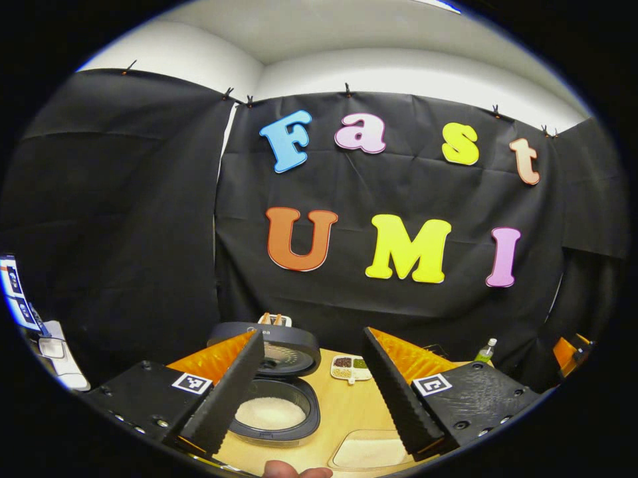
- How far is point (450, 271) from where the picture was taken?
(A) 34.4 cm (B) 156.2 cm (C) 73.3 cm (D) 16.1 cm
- C
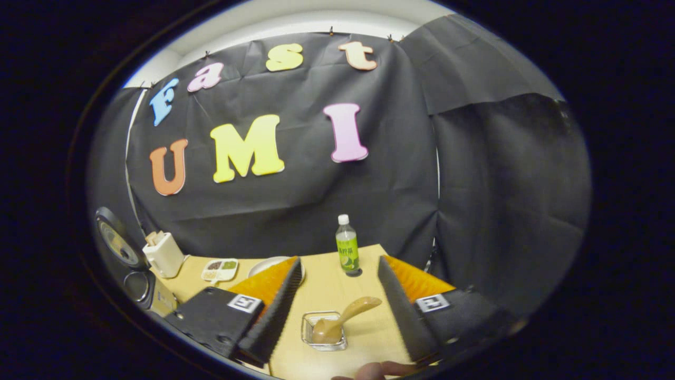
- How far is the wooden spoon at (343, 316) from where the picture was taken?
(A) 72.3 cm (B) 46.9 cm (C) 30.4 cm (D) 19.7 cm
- D
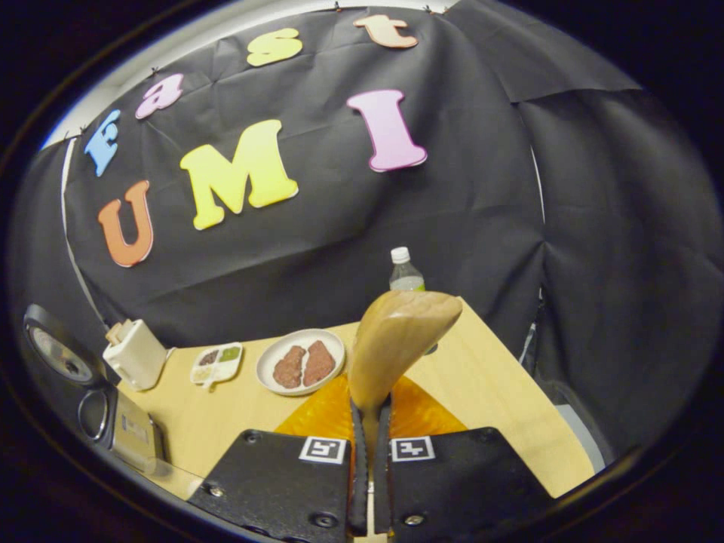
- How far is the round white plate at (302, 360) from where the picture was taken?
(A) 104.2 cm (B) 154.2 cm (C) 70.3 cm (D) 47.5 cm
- D
